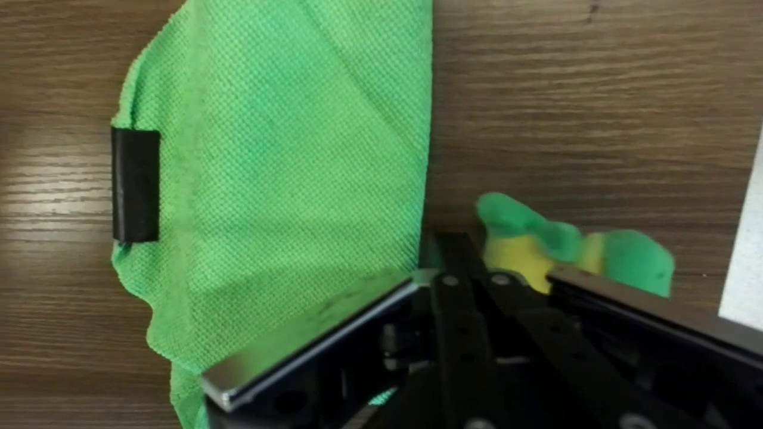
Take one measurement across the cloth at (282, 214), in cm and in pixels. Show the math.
Physical size ≈ 11.5 cm
Opposite edges: (160, 214), (422, 214)
Apparent size = 422 - 160 = 262 px
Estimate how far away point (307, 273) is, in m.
0.182
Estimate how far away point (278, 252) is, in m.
0.180
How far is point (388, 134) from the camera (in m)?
0.169
